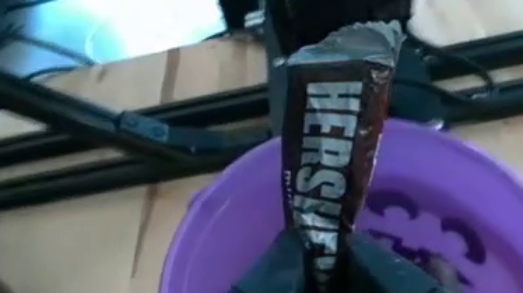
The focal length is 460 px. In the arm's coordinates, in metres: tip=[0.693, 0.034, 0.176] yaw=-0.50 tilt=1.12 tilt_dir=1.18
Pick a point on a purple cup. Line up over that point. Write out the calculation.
Purple cup: pixel (235, 240)
Spot straight below the gripper: (329, 248)
Gap right in the picture: about -0.050 m
Gap up in the picture: about 0.058 m
Picture right, in the arm's axes = (cos(yaw), sin(yaw)) = (cos(-0.50), sin(-0.50)) = (0.878, -0.479)
Picture up, in the arm's axes = (-sin(yaw), cos(yaw)) = (0.479, 0.878)
Move = gap right * picture right + gap up * picture up = -0.050 * (0.878, -0.479) + 0.058 * (0.479, 0.878) = (-0.016, 0.075) m
Goal = tip + move = (0.693, 0.034) + (-0.016, 0.075) = (0.677, 0.109) m
Distance to move = sqrt((-0.016)^2 + 0.075^2) = 0.077 m
Lined up before moving (within 0.02 m)? 0.077 >= 0.02, so no
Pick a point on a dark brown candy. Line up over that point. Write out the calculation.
Dark brown candy: pixel (334, 129)
Spot straight below the gripper: (329, 248)
Gap right in the picture: about 0.006 m
Gap up in the picture: about 0.009 m
Picture right, in the arm's axes = (cos(yaw), sin(yaw)) = (cos(-0.50), sin(-0.50)) = (0.878, -0.479)
Picture up, in the arm's axes = (-sin(yaw), cos(yaw)) = (0.479, 0.878)
Move = gap right * picture right + gap up * picture up = 0.006 * (0.878, -0.479) + 0.009 * (0.479, 0.878) = (0.010, 0.005) m
Goal = tip + move = (0.693, 0.034) + (0.010, 0.005) = (0.703, 0.039) m
Distance to move = sqrt(0.010^2 + 0.005^2) = 0.011 m
Lined up before moving (within 0.02 m)? 0.011 < 0.02, so yes
